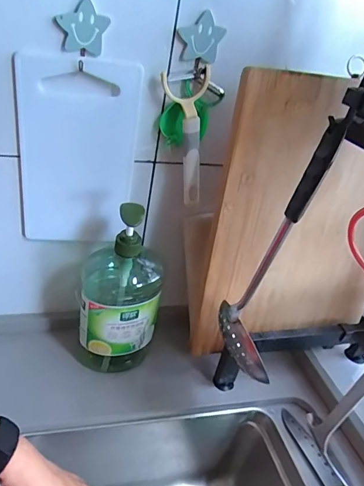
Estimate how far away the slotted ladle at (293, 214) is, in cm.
41.5
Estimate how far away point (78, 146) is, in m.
0.497
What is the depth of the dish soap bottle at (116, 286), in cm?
55.4
